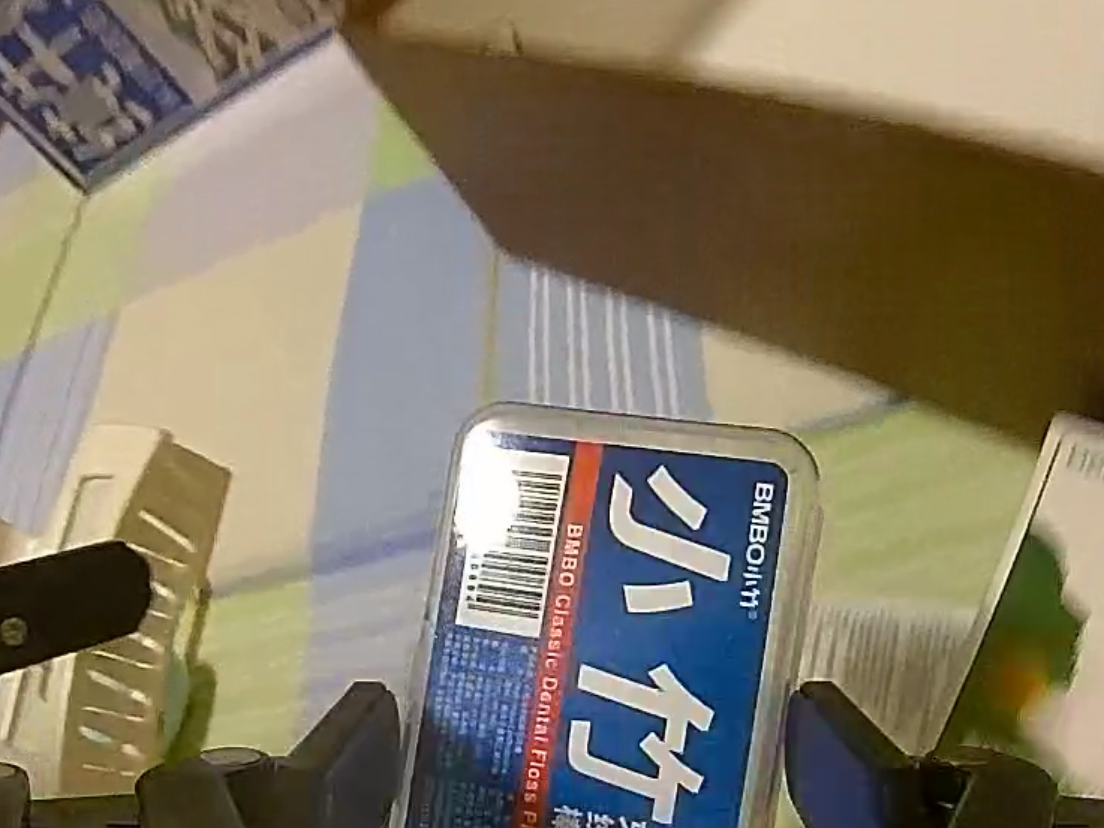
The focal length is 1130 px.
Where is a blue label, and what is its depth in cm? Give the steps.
Pixel: (575, 804)
Opposite edges: (428, 677), (755, 727)
Apparent size = √((755 - 428)² + (727 - 677)²) = 331 px
Physical size ≈ 4.1 cm
Distance = focal length · physical size / apparent size = 1130 · 4.1 / 331 = 14.0 cm
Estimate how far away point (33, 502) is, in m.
0.47
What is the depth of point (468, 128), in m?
0.32
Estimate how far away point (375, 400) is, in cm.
40.2
